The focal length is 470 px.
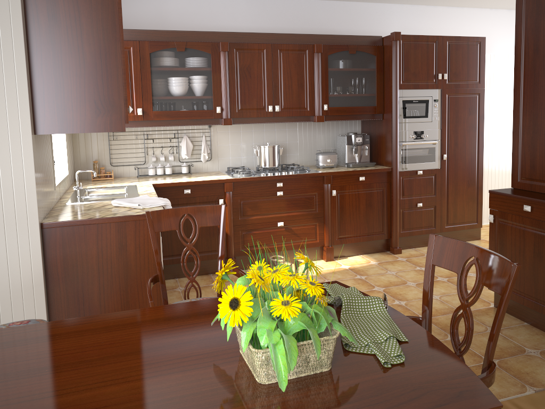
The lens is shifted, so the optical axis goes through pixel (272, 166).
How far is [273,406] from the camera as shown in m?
0.91

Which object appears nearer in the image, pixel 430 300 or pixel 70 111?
pixel 430 300

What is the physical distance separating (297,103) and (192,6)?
1302 millimetres

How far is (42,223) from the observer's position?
2.37 meters

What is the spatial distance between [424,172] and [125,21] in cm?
308

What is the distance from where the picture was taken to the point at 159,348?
3.77 feet

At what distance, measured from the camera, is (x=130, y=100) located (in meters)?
3.75

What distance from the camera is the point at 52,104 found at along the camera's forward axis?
2363mm

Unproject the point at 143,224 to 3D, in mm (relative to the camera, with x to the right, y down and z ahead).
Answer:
(-694, 310, 2531)

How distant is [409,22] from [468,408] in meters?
4.66

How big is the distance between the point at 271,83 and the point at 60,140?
176 centimetres

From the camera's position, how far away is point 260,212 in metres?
4.05

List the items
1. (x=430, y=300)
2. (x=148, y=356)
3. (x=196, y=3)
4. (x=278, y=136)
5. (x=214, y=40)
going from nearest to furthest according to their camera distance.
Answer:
(x=148, y=356)
(x=430, y=300)
(x=214, y=40)
(x=196, y=3)
(x=278, y=136)

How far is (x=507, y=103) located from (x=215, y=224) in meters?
4.64

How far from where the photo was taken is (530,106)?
9.58ft

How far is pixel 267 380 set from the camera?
39.1 inches

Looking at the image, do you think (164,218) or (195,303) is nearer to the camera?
(195,303)

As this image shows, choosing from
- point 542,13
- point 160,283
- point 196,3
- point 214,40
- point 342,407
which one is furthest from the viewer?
point 196,3

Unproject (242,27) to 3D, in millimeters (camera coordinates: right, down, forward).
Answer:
(-279, -1314, 4438)

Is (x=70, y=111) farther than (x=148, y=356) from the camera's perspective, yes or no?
Yes

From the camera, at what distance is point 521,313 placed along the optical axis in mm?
2941

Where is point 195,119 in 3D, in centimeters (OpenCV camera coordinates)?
(-65, -40, 394)

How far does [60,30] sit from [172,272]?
2197 mm
